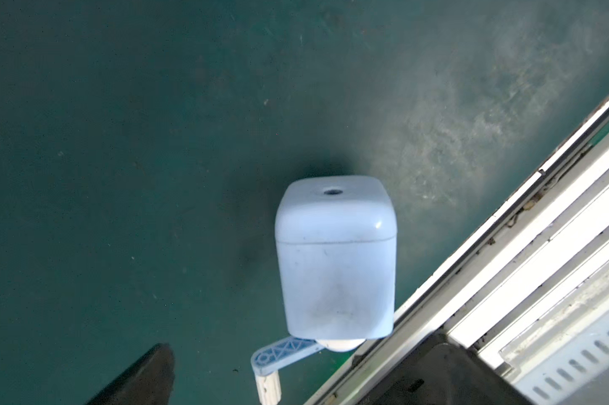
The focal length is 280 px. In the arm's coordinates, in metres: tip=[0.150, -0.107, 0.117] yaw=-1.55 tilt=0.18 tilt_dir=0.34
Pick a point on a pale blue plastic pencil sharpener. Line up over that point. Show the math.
Pale blue plastic pencil sharpener: pixel (334, 261)
Spot straight below the gripper: (317, 311)
Error right in the picture ≈ 0.006 m
Error up in the picture ≈ 0.022 m
Picture right, in the arm's axes = (cos(yaw), sin(yaw)) = (cos(-1.55), sin(-1.55)) = (0.021, -1.000)
Picture up, in the arm's axes = (-sin(yaw), cos(yaw)) = (1.000, 0.021)
Move = error right × picture right + error up × picture up = 0.006 × (0.021, -1.000) + 0.022 × (1.000, 0.021) = (0.022, -0.006) m
New position = tip + move = (0.150, -0.107) + (0.022, -0.006) = (0.172, -0.113) m
Distance to move = √(0.022² + (-0.006)²) = 0.023 m
Lined up to begin with (within 0.02 m)? 0.023 ≥ 0.02, so no
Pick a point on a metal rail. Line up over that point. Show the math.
Metal rail: pixel (564, 219)
Spot straight below the gripper: (317, 311)
Error right in the picture ≈ 0.160 m
Error up in the picture ≈ 0.013 m
Picture right, in the arm's axes = (cos(yaw), sin(yaw)) = (cos(-1.55), sin(-1.55)) = (0.021, -1.000)
Picture up, in the arm's axes = (-sin(yaw), cos(yaw)) = (1.000, 0.021)
Move = error right × picture right + error up × picture up = 0.160 × (0.021, -1.000) + 0.013 × (1.000, 0.021) = (0.016, -0.160) m
New position = tip + move = (0.150, -0.107) + (0.016, -0.160) = (0.166, -0.267) m
Distance to move = √(0.016² + (-0.160)²) = 0.161 m
Lined up to begin with (within 0.02 m)? 0.161 ≥ 0.02, so no
